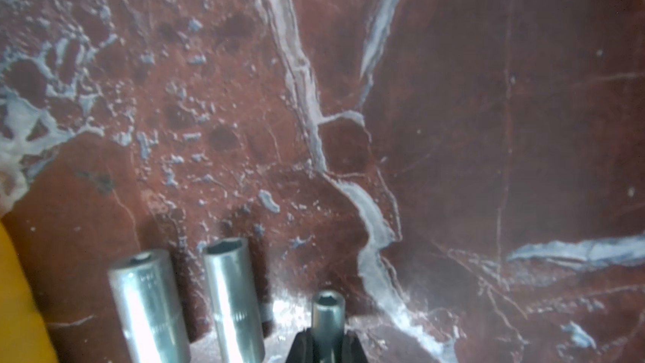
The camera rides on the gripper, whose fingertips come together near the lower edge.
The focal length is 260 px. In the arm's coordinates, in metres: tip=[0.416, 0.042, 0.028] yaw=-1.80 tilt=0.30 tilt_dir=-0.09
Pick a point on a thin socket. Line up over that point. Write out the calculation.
Thin socket: pixel (328, 309)
Where the gripper would land: (326, 344)
Offset right in the picture: about 0.000 m
Offset up in the picture: about 0.016 m
Picture right, in the arm's axes = (cos(yaw), sin(yaw)) = (cos(-1.80), sin(-1.80)) = (-0.227, -0.974)
Picture up, in the arm's axes = (-sin(yaw), cos(yaw)) = (0.974, -0.227)
Move = offset right * picture right + offset up * picture up = 0.000 * (-0.227, -0.974) + 0.016 * (0.974, -0.227) = (0.016, -0.004) m
Target = tip + move = (0.416, 0.042) + (0.016, -0.004) = (0.432, 0.038) m
Length of the move = sqrt(0.016^2 + (-0.004)^2) = 0.016 m
Lined up already (within 0.02 m)? 0.016 < 0.02, so yes
